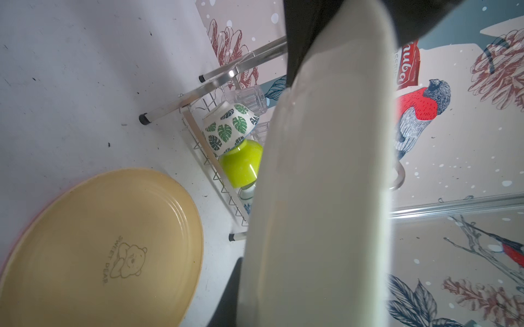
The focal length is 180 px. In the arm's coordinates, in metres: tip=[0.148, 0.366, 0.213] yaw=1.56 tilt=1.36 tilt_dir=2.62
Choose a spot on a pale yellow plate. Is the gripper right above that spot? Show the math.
Pale yellow plate: at (99, 248)
Going straight down, the gripper lands at: (51, 274)
Offset right in the picture ≈ 0.029 m
Offset up in the picture ≈ 0.022 m
Picture right, in the arm's axes = (cos(yaw), sin(yaw)) = (cos(1.56), sin(1.56)) = (0.011, 1.000)
Picture up, in the arm's axes = (-sin(yaw), cos(yaw)) = (-1.000, 0.011)
Move = offset right · picture right + offset up · picture up = 0.029 · (0.011, 1.000) + 0.022 · (-1.000, 0.011) = (-0.022, 0.029) m
Target = tip + move = (0.148, 0.366) + (-0.022, 0.029) = (0.126, 0.395) m
Length of the move = √((-0.022)² + 0.029²) = 0.036 m
Lined up (within 0.02 m)? 0.036 ≥ 0.02, so no
